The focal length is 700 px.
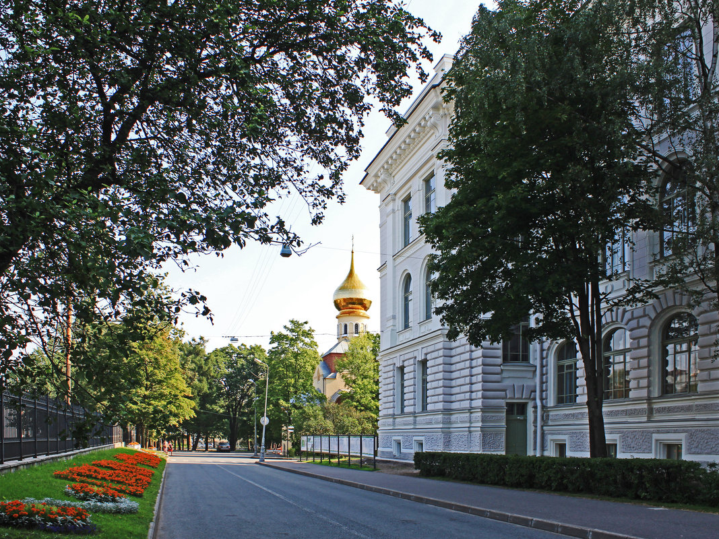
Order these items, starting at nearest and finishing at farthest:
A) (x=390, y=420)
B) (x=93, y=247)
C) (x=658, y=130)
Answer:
(x=93, y=247) → (x=658, y=130) → (x=390, y=420)

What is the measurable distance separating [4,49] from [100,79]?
3.65 ft

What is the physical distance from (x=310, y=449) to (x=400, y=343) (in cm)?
1740

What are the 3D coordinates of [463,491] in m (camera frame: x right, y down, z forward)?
(2.79, 5.96, 18.73)

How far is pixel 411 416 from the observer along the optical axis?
37.8 meters

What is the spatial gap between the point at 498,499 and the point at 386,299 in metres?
27.4

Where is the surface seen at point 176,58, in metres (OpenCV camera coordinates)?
(-2.46, -2.84, 9.39)

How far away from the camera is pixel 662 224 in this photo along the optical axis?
17.2 m

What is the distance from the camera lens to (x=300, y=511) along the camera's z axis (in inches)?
592

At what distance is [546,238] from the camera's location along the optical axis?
1884cm

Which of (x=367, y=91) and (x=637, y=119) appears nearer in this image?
(x=367, y=91)

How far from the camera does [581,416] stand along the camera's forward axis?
26643 millimetres

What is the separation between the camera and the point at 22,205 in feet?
21.8

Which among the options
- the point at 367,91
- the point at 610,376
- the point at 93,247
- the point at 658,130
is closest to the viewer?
the point at 93,247

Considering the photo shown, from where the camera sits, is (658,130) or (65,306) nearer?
(65,306)

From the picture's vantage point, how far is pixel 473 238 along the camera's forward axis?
62.5 ft

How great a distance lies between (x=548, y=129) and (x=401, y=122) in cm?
729

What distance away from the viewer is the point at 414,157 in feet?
127

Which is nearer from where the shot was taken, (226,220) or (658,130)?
(226,220)

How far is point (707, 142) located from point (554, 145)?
3.77 meters

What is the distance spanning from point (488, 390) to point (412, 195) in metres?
13.0

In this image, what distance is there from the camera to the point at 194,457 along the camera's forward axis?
196ft

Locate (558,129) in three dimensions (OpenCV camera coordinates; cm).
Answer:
(516, -363, 1804)
